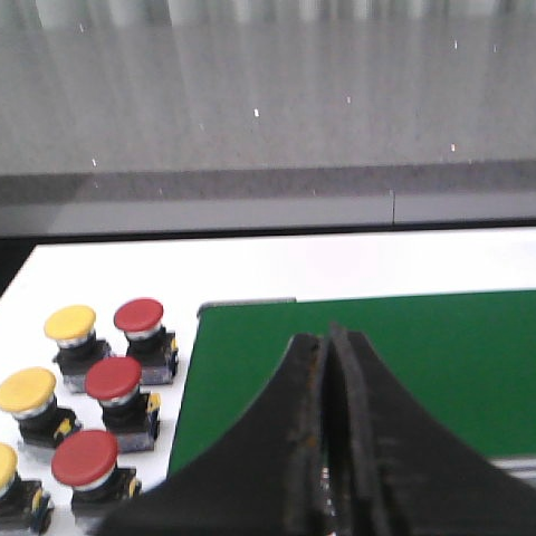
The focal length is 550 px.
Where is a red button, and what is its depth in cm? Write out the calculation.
Location: (86, 455)
Edge pixels: (53, 458), (116, 458)
Apparent size = 116 - 53 = 63 px
Real size: about 3.8 cm
Distance = focal length * real size / apparent size = 550 * 3.8 / 63 = 33.2 cm
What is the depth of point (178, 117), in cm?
68.4
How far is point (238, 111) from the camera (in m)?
0.699
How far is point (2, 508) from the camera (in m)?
0.334
